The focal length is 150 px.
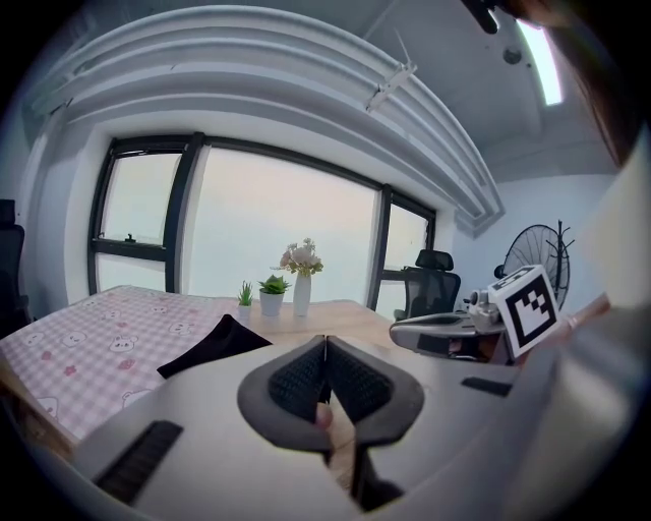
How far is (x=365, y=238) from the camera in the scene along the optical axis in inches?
57.71

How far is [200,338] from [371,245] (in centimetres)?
144.4

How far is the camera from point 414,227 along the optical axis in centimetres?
169.5

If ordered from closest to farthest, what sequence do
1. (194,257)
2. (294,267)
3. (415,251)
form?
(294,267) < (194,257) < (415,251)

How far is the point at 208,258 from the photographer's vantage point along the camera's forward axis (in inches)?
38.33

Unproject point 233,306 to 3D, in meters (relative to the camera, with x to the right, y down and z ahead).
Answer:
(-0.409, 0.209, 0.612)

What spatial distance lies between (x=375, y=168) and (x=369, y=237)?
646 mm

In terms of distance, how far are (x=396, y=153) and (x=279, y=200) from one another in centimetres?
110.2

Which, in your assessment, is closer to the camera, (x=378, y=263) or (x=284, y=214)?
(x=284, y=214)

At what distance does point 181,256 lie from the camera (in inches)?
33.86

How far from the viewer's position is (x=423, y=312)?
3.881ft

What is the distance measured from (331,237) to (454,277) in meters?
1.19

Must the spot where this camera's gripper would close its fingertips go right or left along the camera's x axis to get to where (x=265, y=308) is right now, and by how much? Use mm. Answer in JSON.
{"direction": "left", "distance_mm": 252}

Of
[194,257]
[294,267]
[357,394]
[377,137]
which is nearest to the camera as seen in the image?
[357,394]

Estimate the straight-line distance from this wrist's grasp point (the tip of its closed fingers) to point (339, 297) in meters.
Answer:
1.34

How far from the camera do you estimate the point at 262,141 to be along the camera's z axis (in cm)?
94.7

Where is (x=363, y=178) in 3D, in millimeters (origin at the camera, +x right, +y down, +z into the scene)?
(367, -778, 1338)

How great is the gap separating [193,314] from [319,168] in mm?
1315

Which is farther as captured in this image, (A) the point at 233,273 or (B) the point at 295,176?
(B) the point at 295,176

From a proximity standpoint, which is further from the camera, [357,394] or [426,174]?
[426,174]

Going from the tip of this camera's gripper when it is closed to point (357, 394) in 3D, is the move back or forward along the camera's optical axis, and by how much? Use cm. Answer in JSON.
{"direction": "back", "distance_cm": 4.1}

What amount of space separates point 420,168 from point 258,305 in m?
1.80

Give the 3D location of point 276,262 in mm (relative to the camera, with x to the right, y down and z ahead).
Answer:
(-382, 15, 1166)

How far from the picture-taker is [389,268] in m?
1.58

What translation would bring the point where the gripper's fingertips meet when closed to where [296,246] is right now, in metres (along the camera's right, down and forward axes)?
(-0.132, -0.112, 0.548)

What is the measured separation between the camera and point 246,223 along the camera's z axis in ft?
3.47

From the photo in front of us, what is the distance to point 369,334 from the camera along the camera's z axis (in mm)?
547
